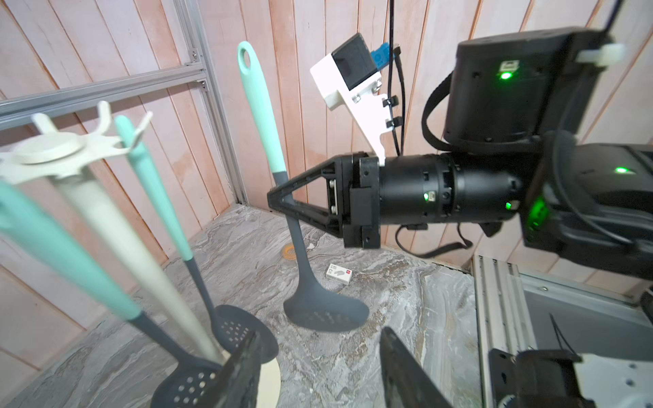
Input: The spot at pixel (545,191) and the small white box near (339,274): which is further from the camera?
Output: The small white box near (339,274)
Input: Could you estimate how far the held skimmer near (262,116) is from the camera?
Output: About 18.8 cm
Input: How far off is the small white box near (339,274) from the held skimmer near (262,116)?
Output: About 41.0 cm
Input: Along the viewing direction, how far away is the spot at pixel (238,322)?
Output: About 30.2 cm
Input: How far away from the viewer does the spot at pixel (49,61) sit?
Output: About 37.1 cm
